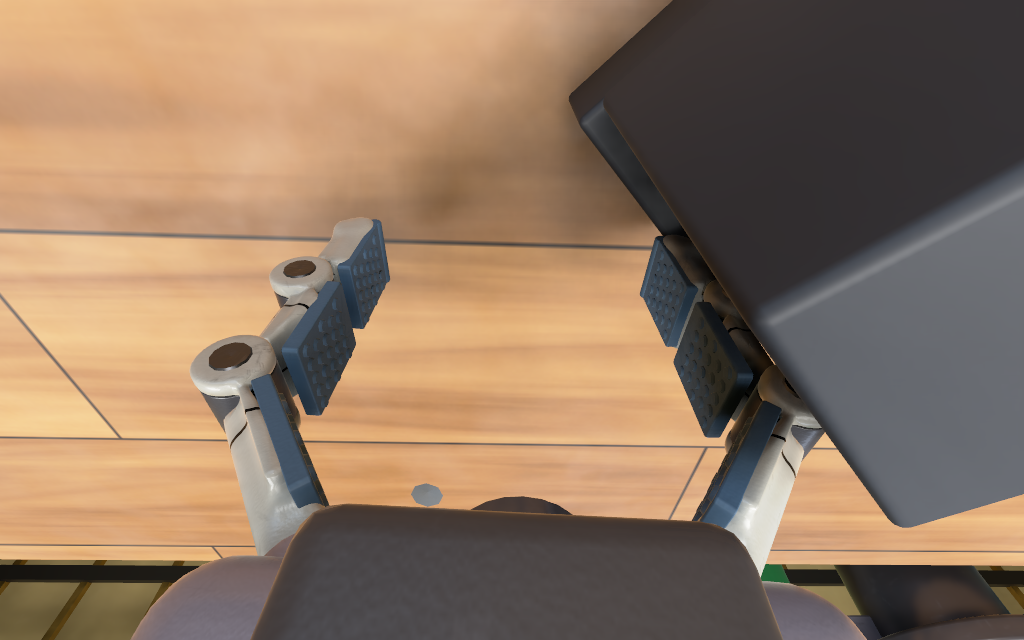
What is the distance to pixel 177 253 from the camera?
17.5 centimetres

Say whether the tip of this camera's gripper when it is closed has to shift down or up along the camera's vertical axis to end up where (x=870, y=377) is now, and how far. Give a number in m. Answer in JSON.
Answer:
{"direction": "down", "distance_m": 0.022}

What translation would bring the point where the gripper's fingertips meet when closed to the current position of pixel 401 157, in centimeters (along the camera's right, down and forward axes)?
(-4.0, -4.0, 1.3)

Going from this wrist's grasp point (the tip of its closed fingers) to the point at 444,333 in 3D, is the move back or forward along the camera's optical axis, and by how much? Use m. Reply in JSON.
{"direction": "forward", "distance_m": 0.063}

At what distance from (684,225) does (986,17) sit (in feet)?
0.116

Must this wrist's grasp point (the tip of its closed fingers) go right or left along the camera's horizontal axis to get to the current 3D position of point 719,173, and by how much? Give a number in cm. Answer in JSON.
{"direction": "right", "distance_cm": 2.7}

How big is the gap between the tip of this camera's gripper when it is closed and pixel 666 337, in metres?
0.049

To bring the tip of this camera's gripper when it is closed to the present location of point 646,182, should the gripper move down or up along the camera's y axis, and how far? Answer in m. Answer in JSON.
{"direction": "up", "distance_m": 0.024}

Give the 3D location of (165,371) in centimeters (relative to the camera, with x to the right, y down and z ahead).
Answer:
(-16.8, 2.5, 21.6)

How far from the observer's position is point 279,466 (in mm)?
72

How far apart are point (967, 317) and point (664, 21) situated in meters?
0.108

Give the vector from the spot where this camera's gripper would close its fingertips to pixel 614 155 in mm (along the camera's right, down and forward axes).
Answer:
(26, -30, -16)

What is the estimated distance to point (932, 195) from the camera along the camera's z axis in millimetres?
39

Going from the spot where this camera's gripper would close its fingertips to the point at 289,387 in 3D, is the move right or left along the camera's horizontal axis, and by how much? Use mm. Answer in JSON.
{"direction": "left", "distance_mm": 55}

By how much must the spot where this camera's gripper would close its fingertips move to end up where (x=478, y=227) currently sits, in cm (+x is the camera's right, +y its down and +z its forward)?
(-1.5, -2.0, 3.0)

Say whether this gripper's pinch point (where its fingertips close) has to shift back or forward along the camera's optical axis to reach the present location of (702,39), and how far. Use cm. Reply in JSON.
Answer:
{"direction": "back", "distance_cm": 4.5}

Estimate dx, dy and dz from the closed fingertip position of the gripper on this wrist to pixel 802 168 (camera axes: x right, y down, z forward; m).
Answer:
(0.032, -0.002, -0.087)

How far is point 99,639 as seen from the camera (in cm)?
188.5

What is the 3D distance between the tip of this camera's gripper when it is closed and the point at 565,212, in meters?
0.040
